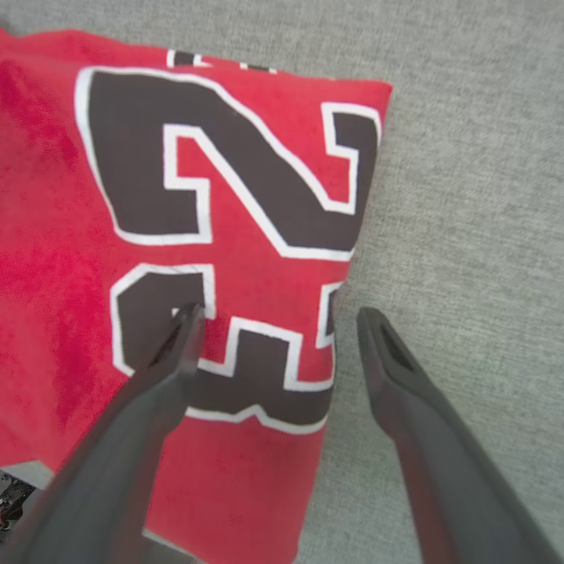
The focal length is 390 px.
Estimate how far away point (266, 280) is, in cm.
9.5
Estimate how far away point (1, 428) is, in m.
0.139
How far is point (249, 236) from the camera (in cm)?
9.4
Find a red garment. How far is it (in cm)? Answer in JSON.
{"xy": [41, 197], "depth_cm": 12.2}
